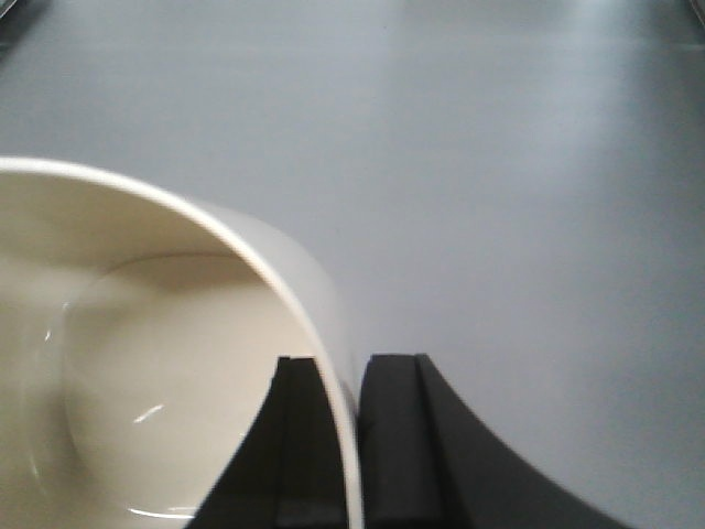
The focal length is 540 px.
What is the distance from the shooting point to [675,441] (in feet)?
3.456

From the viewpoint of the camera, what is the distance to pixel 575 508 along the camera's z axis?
0.068 m

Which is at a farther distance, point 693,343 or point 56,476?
point 693,343

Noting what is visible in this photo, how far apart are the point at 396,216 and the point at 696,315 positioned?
741 millimetres

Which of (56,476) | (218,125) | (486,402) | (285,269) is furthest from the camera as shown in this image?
(218,125)

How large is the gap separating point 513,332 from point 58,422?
1148 mm

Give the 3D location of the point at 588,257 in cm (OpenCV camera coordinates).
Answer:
(58.6, 2.7, 135.7)

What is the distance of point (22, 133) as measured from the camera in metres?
1.713

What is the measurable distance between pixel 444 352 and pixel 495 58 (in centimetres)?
127.5

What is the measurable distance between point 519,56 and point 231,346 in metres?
2.098

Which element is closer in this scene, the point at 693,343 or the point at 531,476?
the point at 531,476

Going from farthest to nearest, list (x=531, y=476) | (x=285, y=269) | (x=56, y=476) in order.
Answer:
(x=56, y=476)
(x=285, y=269)
(x=531, y=476)

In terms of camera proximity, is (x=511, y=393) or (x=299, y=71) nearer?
(x=511, y=393)

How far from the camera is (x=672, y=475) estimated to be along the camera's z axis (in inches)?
39.87

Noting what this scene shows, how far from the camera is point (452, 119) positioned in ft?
5.835

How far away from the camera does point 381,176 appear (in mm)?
1604

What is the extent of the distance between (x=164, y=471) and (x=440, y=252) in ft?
4.144

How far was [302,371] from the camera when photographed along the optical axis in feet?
0.340

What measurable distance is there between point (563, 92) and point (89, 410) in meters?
1.951

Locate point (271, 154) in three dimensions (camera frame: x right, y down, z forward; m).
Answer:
(-0.251, -0.287, 1.704)

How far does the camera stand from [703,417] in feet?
3.547

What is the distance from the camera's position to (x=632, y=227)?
142.0 cm

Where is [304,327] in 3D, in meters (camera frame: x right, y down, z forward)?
(-0.009, 0.016, 0.104)
